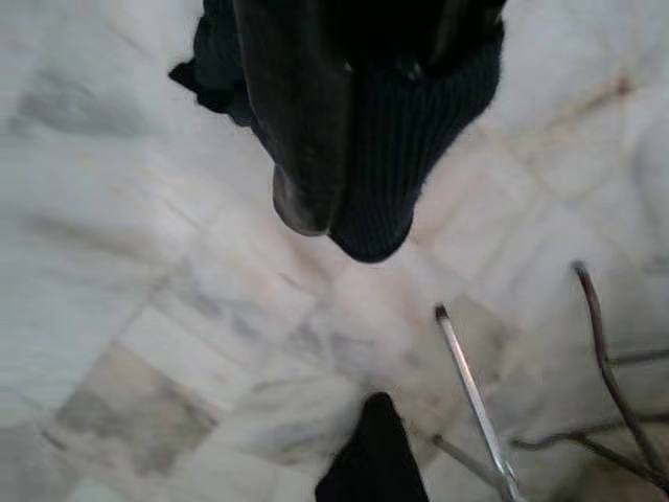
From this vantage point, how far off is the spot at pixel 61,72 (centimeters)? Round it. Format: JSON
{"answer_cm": 61}
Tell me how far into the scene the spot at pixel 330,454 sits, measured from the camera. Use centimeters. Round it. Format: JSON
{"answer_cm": 106}
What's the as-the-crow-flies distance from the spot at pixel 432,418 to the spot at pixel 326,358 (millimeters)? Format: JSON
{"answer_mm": 364}
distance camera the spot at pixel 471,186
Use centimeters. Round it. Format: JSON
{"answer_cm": 82}
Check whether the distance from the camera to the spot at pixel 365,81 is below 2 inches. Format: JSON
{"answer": false}
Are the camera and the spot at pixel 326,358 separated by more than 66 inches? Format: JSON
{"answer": false}
